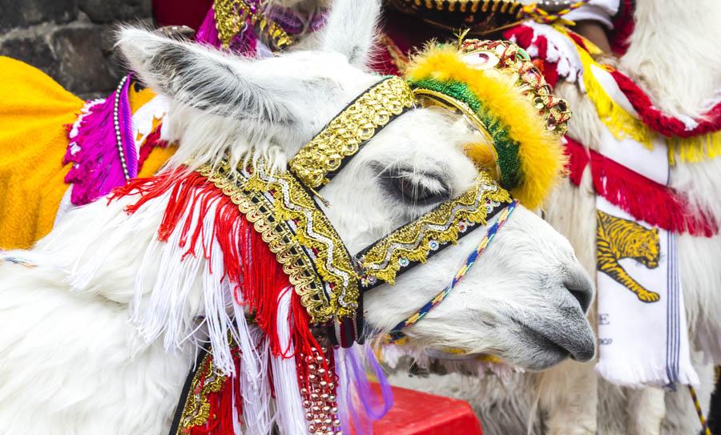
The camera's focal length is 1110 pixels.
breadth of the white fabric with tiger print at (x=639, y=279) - 8.8 cm.
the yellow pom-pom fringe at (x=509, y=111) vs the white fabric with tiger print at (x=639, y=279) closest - The yellow pom-pom fringe.
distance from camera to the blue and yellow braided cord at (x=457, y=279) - 86.8 cm.
